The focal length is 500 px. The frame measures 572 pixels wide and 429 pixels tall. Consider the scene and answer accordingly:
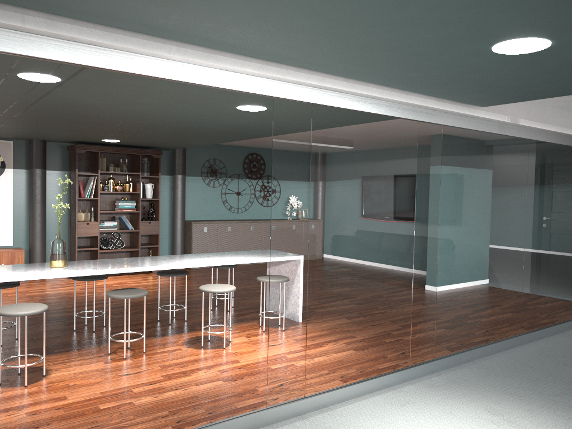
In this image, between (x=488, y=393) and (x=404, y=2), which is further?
(x=488, y=393)

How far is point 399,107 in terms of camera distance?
11.1ft

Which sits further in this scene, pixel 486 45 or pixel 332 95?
pixel 332 95

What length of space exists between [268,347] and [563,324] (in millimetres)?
3636

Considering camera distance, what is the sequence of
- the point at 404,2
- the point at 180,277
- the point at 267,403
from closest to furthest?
the point at 404,2
the point at 267,403
the point at 180,277

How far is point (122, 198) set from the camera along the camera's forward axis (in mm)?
7850

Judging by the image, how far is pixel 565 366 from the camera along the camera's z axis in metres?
3.98

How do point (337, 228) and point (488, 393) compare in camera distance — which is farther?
point (488, 393)

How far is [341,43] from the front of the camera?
2285 mm

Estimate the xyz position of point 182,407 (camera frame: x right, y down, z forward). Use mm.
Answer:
(-638, 1195, 3066)

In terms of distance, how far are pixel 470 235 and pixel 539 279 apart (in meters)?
1.24

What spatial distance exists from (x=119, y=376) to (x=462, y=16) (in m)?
3.14

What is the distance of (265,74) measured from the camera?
2644mm

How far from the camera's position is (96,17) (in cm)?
200

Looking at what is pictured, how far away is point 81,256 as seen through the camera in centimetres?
775

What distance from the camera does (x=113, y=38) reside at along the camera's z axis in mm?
2160

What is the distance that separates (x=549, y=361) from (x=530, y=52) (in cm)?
284

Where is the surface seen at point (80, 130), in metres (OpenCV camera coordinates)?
(-2.45, -1.00, 5.91)

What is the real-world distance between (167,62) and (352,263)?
1.67 metres

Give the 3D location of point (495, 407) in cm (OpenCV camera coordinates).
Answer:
(134, 124, 317)

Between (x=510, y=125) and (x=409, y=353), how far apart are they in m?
2.14

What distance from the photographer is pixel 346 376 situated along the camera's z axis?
3.23 meters

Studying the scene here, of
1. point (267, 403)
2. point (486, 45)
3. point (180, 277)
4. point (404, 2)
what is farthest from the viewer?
point (180, 277)
